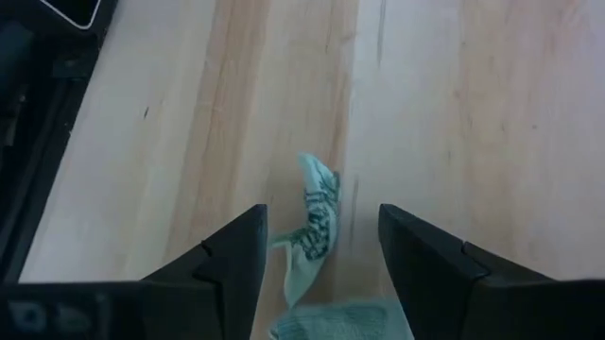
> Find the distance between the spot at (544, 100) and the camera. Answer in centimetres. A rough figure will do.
11 cm
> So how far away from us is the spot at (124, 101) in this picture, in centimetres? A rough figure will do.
15 cm
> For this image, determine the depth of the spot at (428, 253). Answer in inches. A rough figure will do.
3 in
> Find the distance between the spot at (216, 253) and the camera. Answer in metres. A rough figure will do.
0.07 m
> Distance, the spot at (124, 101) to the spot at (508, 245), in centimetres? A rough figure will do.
18 cm
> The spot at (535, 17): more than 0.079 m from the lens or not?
yes
